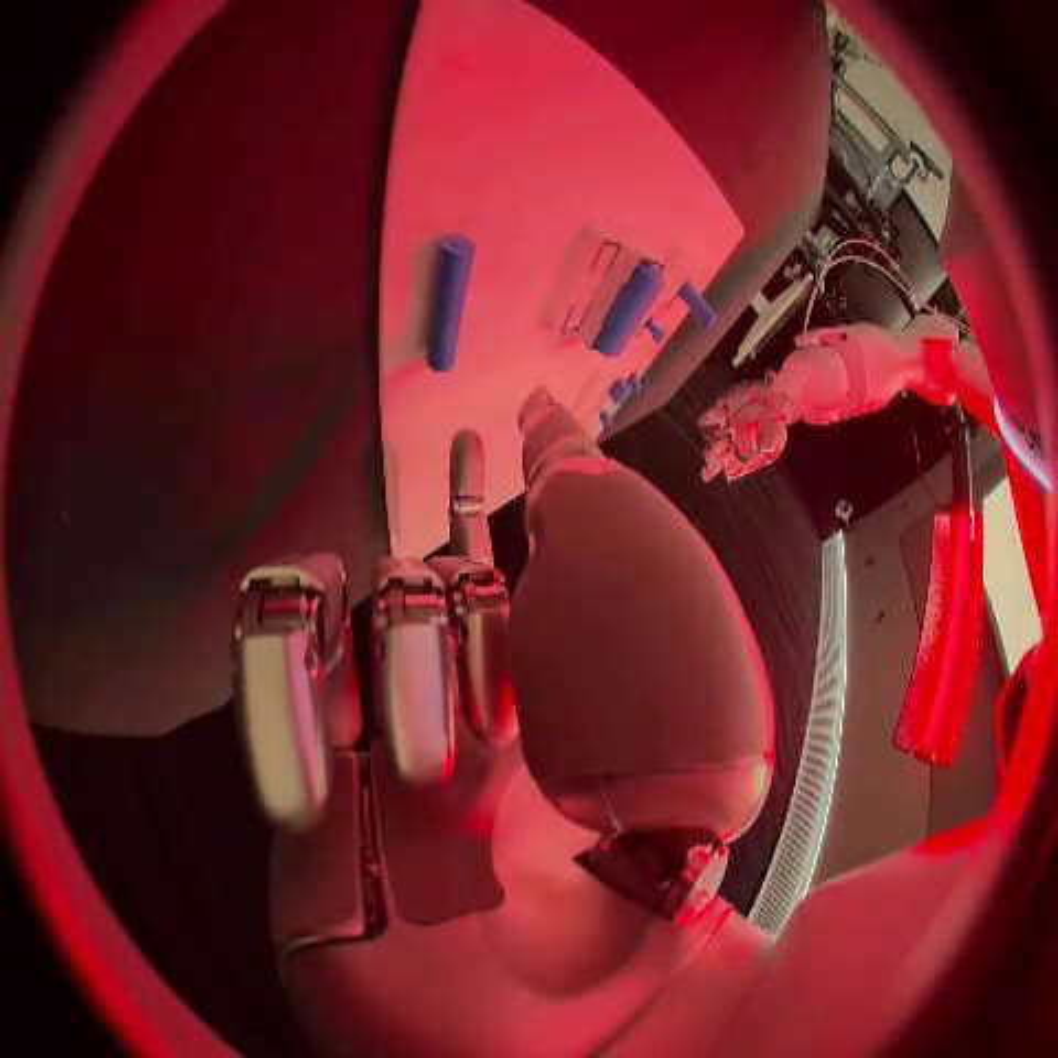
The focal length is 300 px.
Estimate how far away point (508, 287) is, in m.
0.141
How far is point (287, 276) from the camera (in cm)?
7.0
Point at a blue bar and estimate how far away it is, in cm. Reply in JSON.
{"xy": [450, 300], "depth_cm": 11.0}
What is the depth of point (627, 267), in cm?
15.5
